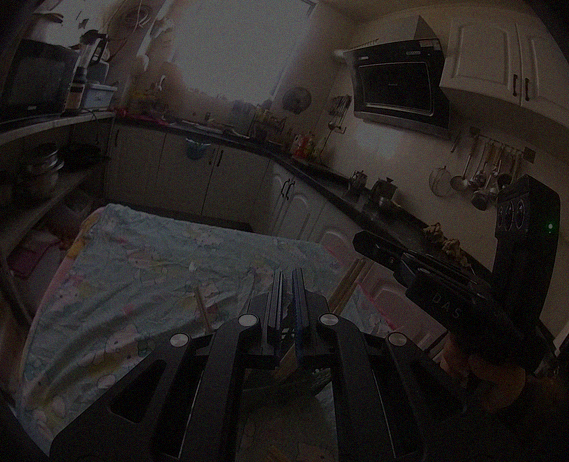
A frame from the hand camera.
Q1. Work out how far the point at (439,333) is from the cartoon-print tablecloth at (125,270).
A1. Around 31.0 inches.

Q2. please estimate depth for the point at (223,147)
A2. Around 58.3 inches.

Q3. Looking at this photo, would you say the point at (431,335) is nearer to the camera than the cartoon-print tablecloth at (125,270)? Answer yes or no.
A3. no

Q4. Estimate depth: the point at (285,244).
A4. Its depth is about 27.7 inches.

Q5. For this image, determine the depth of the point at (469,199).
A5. Roughly 32.2 inches from the viewpoint.

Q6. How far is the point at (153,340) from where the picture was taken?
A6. Around 10.1 inches.

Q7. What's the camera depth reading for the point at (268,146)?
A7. Maybe 73.0 inches.

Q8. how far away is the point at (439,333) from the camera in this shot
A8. 17.6 inches, roughly.

